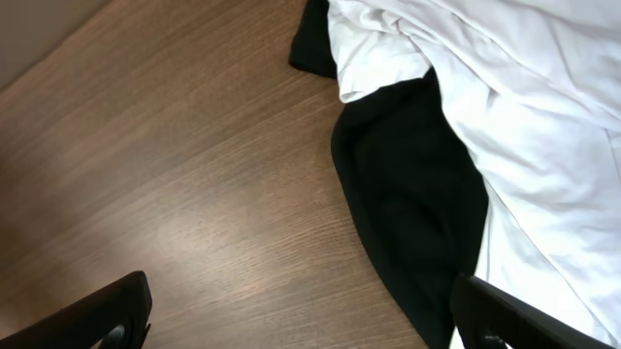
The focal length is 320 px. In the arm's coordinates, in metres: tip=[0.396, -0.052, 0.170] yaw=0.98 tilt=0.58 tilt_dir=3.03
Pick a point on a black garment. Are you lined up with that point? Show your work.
Black garment: pixel (410, 178)
Where the gripper would land: (367, 235)
Gap right in the picture: about 0.032 m
Gap up in the picture: about 0.043 m
Picture right, in the arm's axes = (cos(yaw), sin(yaw)) = (cos(0.98), sin(0.98)) = (0.557, 0.830)
Picture up, in the arm's axes = (-sin(yaw), cos(yaw)) = (-0.830, 0.557)
Move = gap right * picture right + gap up * picture up = 0.032 * (0.557, 0.830) + 0.043 * (-0.830, 0.557) = (-0.018, 0.051) m
New position = tip + move = (0.396, -0.052) + (-0.018, 0.051) = (0.378, -0.001) m
Length of the move = sqrt((-0.018)^2 + 0.051^2) = 0.054 m
Lined up (within 0.02 m)? 0.054 >= 0.02, so no
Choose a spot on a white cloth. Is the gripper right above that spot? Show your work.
White cloth: pixel (522, 54)
Where the gripper would land: (367, 235)
Gap right in the picture: about 0.108 m
Gap up in the picture: about 0.128 m
Picture right, in the arm's axes = (cos(yaw), sin(yaw)) = (cos(0.98), sin(0.98)) = (0.557, 0.830)
Picture up, in the arm's axes = (-sin(yaw), cos(yaw)) = (-0.830, 0.557)
Move = gap right * picture right + gap up * picture up = 0.108 * (0.557, 0.830) + 0.128 * (-0.830, 0.557) = (-0.046, 0.161) m
New position = tip + move = (0.396, -0.052) + (-0.046, 0.161) = (0.350, 0.109) m
Length of the move = sqrt((-0.046)^2 + 0.161^2) = 0.167 m
Lined up (within 0.02 m)? 0.167 >= 0.02, so no
